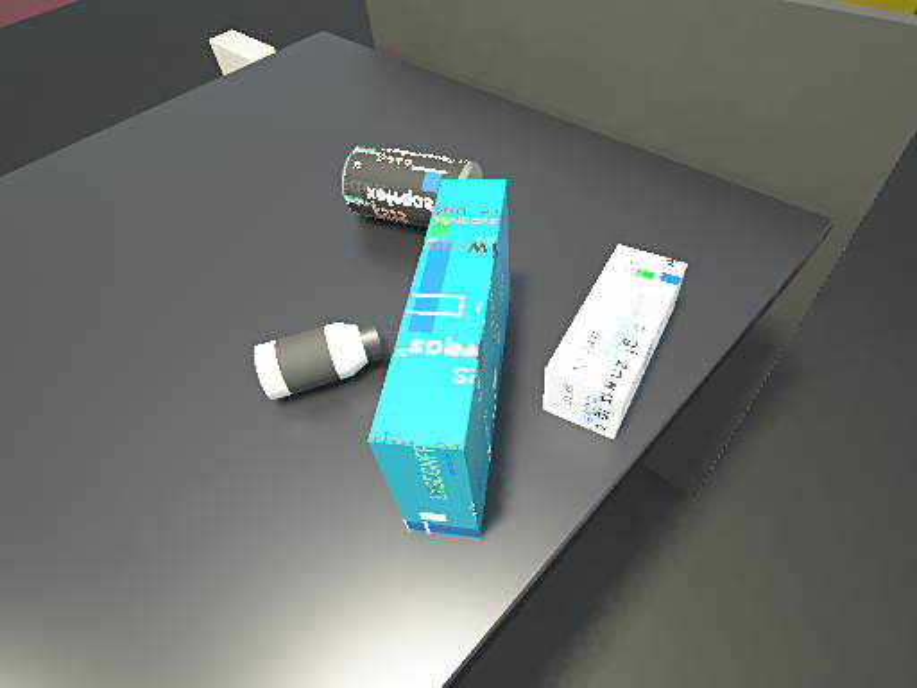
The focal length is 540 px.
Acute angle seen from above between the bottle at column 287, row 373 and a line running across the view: 18 degrees
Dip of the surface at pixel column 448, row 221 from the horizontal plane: 0 degrees
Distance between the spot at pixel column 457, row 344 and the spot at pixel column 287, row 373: 16.4 cm
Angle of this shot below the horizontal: 51 degrees
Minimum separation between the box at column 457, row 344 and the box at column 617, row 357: 3.4 cm
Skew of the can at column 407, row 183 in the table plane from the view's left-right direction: 23 degrees
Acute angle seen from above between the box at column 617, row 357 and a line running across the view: 59 degrees
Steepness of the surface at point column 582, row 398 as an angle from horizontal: 90 degrees
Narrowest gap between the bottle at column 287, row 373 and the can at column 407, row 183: 12.5 cm
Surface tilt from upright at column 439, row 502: 0 degrees
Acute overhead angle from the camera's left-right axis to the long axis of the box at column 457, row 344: 81 degrees
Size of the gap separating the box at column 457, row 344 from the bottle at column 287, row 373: 4.2 cm
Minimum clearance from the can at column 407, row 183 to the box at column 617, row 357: 14.1 cm
